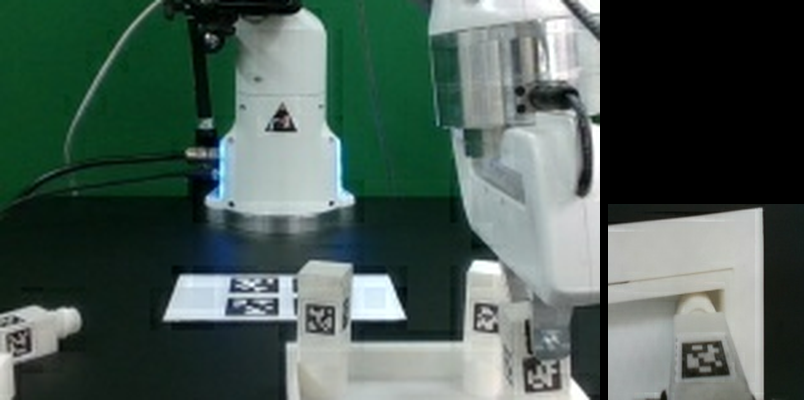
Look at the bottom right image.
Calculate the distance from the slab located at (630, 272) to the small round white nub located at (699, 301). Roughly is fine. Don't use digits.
Five centimetres
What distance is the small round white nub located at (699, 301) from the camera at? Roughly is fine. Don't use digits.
Fourteen centimetres
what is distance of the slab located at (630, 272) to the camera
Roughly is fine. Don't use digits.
Thirteen centimetres
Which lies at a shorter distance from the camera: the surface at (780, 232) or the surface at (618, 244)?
The surface at (618, 244)
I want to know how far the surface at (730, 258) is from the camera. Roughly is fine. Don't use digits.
Fourteen centimetres
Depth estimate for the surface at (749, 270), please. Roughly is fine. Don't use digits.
Fourteen centimetres
